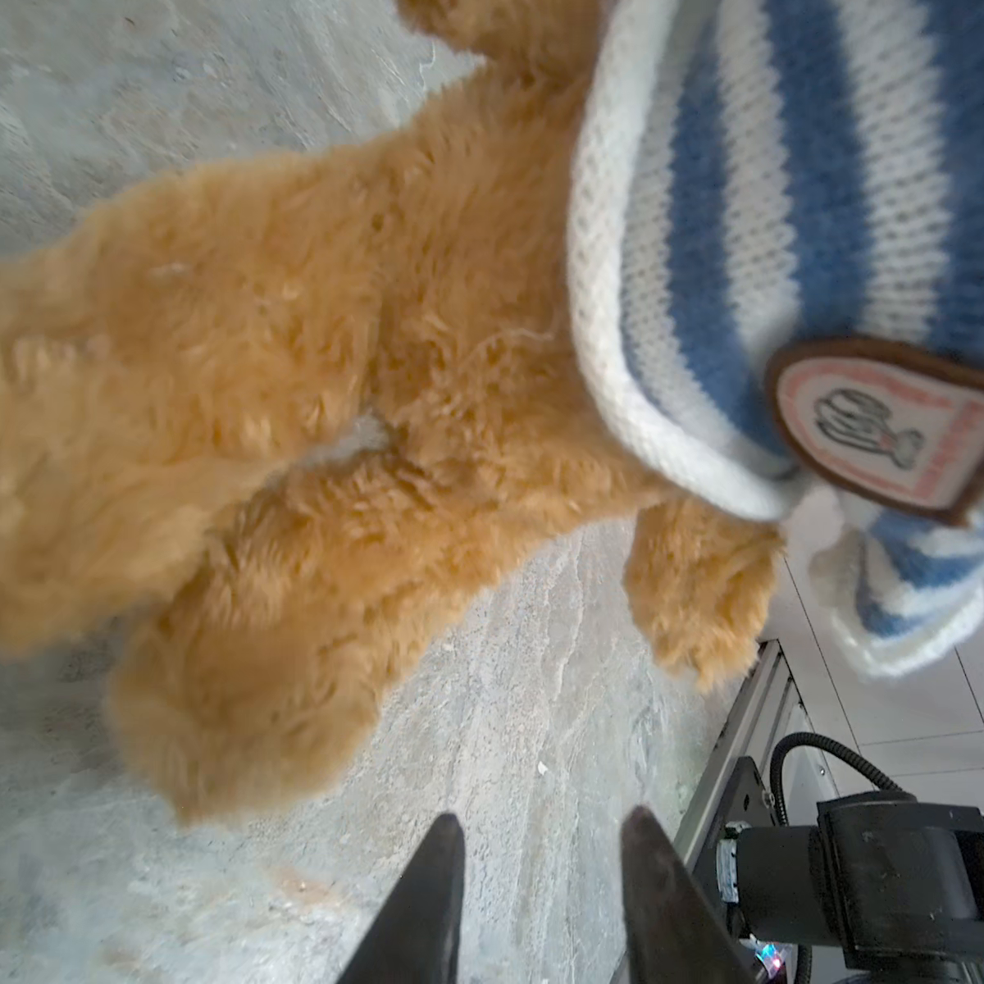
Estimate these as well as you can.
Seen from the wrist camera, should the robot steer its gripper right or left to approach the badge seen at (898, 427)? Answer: right
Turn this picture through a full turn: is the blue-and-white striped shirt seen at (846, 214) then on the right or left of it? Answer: right
